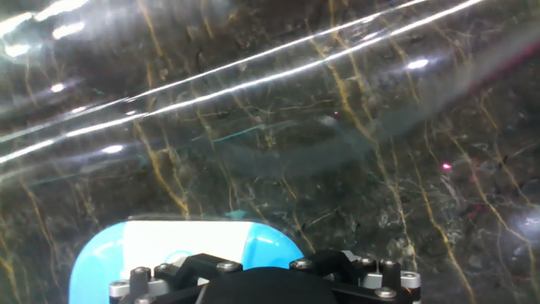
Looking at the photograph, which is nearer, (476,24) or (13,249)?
(476,24)

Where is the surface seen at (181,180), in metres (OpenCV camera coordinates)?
(-0.067, 0.023, 0.279)

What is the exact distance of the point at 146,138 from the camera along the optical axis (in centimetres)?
28.2

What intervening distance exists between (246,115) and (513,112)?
0.181m

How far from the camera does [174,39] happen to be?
0.283m

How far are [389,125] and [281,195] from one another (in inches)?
3.54

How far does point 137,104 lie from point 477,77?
23.9 centimetres

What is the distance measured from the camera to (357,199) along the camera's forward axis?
0.268 meters

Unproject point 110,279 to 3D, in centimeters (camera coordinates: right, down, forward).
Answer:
(-10.9, 8.8, 25.9)

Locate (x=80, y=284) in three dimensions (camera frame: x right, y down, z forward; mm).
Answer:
(-133, 94, 266)

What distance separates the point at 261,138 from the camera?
0.895 ft

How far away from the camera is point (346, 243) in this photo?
0.269m

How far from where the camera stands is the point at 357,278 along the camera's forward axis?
0.482 feet

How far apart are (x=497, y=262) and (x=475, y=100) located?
0.357 feet

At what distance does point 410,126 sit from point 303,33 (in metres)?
0.099

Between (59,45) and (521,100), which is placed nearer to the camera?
(521,100)

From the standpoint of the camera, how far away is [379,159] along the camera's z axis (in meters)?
0.265

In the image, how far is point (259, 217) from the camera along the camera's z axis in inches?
10.85

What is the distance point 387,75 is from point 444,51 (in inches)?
1.60

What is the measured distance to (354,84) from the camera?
26.5cm

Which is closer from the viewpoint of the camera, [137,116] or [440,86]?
[440,86]
